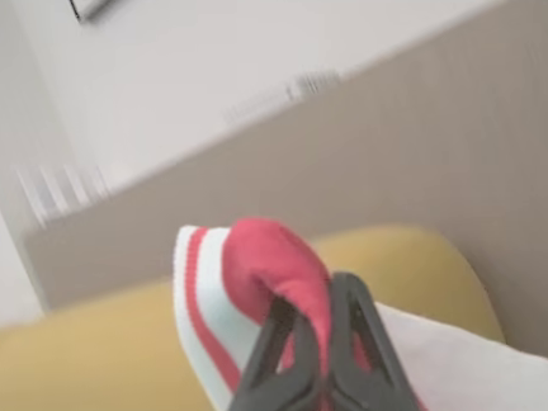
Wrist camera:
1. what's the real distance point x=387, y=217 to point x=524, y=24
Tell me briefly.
The vector from point x=387, y=217 to point x=524, y=24 has a length of 33 cm.
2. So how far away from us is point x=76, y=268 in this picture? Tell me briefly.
The estimated depth of point x=76, y=268 from the camera is 159 cm.
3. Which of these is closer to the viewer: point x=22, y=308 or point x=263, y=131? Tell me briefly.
Comparing point x=22, y=308 with point x=263, y=131, the nearer to the camera is point x=263, y=131.
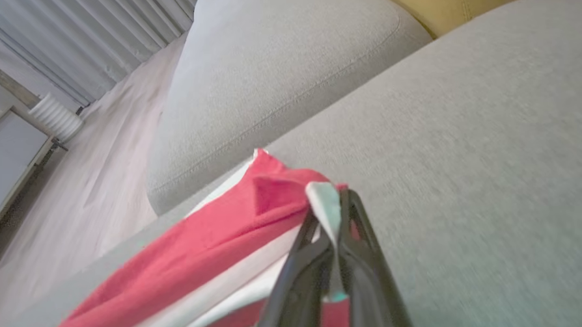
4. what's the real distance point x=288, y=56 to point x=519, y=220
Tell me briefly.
The vector from point x=288, y=56 to point x=519, y=220 has a length of 45 cm.
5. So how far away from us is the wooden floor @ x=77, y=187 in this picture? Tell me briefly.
The estimated depth of the wooden floor @ x=77, y=187 from the camera is 203 cm.
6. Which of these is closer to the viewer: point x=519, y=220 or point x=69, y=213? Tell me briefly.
Comparing point x=519, y=220 with point x=69, y=213, the nearer to the camera is point x=519, y=220.
